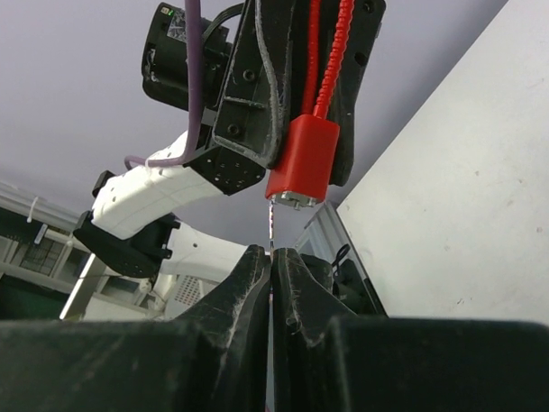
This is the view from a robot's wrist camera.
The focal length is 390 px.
I need to know: is the surface at column 547, row 233 nearer the camera than the surface at column 48, row 309 is?
(A) Yes
(B) No
-> A
For this image, is the camera closer to the surface at column 59, row 114 or not, when compared with the surface at column 520, row 224?
(A) Yes
(B) No
-> B
Tell me if the surface at column 517, row 190 is farther away than the surface at column 78, row 119.
(A) No
(B) Yes
-> A
Looking at this photo, what's the depth of the surface at column 174, row 77?
(A) 51 centimeters
(B) 29 centimeters
-> B
